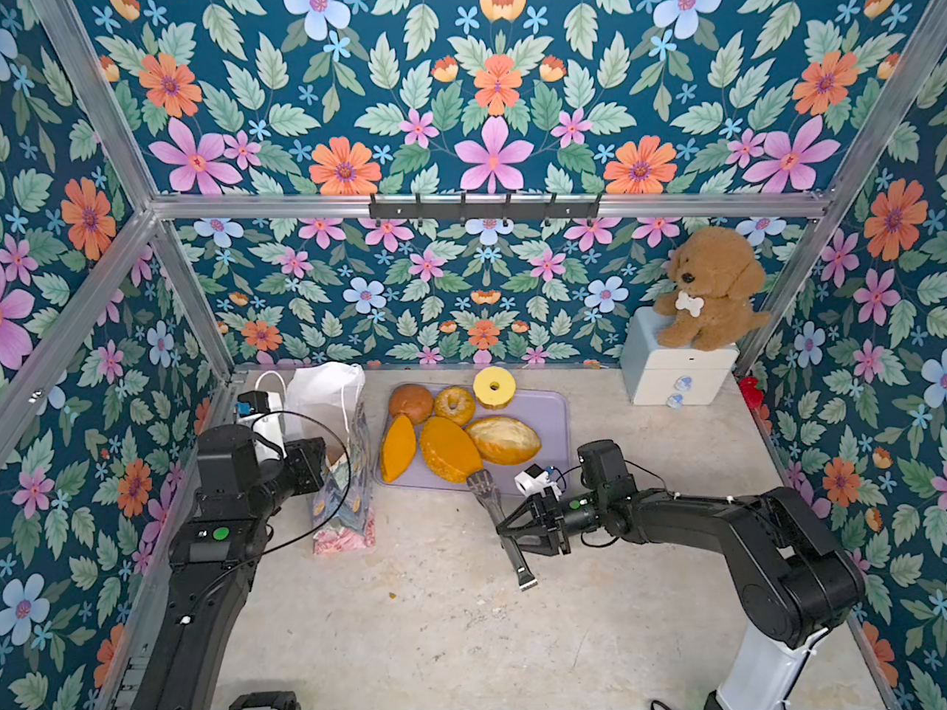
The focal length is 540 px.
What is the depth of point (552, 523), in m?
0.81
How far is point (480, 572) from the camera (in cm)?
92.7
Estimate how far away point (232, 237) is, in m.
1.01
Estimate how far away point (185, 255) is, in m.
1.05
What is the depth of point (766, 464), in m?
1.07
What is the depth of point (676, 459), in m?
1.07
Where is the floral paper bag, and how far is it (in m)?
(330, 401), 0.909 m
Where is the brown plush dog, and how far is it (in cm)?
(718, 288), 92.7 cm
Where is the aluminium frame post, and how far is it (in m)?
(789, 298), 1.088 m
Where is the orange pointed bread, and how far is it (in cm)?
(398, 452), 104.9 cm
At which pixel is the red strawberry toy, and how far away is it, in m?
(753, 397), 1.193 m
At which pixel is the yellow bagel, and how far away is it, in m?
(455, 403), 1.132 m
